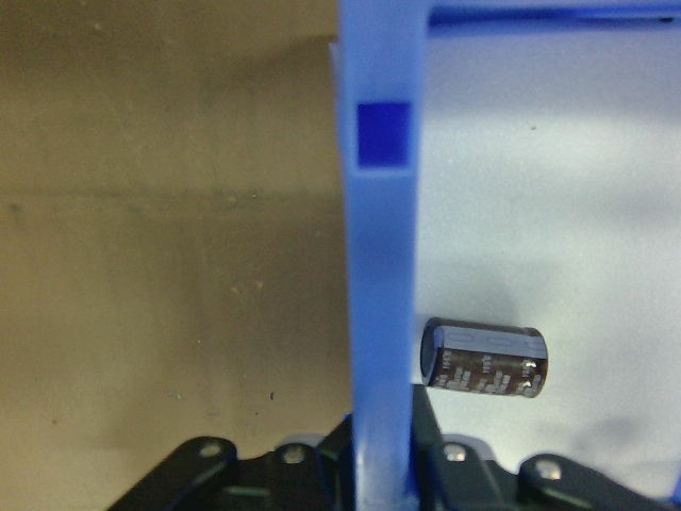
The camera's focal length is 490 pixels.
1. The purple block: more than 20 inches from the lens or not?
I don't see a purple block.
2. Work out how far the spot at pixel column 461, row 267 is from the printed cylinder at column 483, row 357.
2 inches
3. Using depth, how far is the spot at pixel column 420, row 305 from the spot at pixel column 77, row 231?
7 inches
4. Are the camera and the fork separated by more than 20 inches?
I don't see the fork anywhere in the frame.
